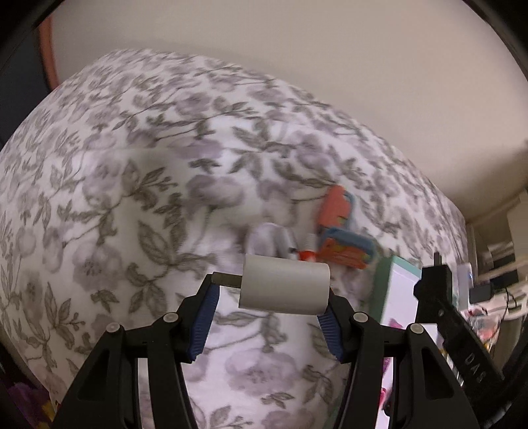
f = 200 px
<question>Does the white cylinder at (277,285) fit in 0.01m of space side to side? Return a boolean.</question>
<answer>False</answer>
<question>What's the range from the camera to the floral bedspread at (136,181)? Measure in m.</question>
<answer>0.207</answer>
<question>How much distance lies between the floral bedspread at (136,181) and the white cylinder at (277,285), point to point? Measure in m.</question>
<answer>0.214</answer>
